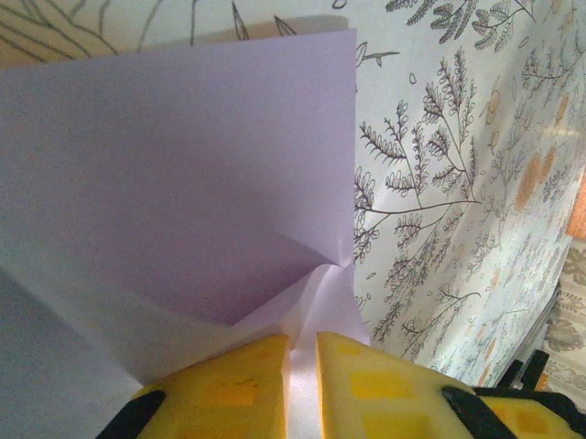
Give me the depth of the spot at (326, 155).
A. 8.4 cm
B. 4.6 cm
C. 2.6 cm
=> A.
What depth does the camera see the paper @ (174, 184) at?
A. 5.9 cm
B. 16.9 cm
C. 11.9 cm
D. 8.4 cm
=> A.
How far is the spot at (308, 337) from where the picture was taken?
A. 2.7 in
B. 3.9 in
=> B.
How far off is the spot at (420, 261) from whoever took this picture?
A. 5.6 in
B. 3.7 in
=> A.
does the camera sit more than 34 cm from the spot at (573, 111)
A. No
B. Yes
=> A.
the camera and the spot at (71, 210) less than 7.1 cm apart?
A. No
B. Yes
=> B.
